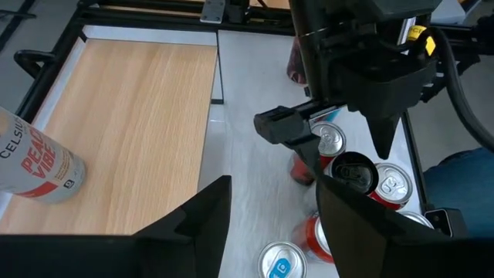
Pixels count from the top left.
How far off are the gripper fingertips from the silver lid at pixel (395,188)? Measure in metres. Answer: 0.270
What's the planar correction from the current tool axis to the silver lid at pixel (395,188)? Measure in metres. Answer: right: 0.174; down: 0.107
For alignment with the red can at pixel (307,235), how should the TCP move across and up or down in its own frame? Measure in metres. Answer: right: 0.062; down: 0.160
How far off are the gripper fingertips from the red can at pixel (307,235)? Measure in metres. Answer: 0.231
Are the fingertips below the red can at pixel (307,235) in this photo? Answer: no
